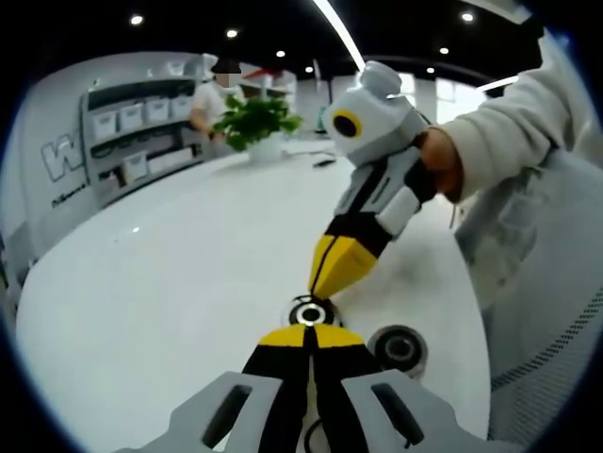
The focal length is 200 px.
<question>What's the range from the camera to the spot at (366, 329)?</question>
<answer>About 13.6 cm.</answer>
<question>How much greater is the camera distance to the spot at (359, 327) than to the spot at (380, 338)?</question>
<answer>About 2.9 cm.</answer>
<question>Camera distance of the spot at (392, 209)?</question>
<answer>About 12.1 cm.</answer>
<question>Which object, the spot at (154, 165) or the spot at (238, 155), has more distance to the camera?</question>
<answer>The spot at (154, 165).</answer>
